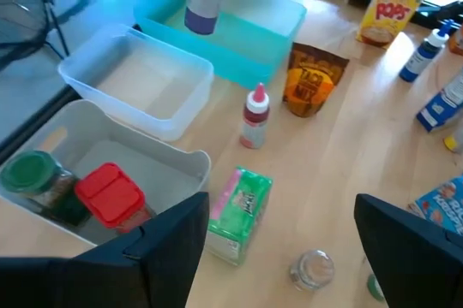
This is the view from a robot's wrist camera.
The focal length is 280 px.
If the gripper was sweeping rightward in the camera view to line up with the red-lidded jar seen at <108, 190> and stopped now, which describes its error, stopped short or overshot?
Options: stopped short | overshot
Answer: overshot
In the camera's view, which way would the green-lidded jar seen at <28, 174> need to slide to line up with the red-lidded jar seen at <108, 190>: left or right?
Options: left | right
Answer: right
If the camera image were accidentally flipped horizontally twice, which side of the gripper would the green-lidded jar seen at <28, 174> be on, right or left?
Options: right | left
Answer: left
